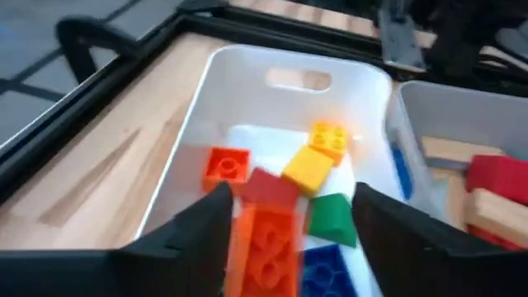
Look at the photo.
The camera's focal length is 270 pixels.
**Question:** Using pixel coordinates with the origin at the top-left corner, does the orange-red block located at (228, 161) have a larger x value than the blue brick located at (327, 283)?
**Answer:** no

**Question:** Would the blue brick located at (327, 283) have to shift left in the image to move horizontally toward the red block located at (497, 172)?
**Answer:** no

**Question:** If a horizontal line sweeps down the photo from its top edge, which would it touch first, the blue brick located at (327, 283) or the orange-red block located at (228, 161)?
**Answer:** the orange-red block

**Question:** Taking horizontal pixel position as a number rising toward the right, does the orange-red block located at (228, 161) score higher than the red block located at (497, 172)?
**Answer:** no

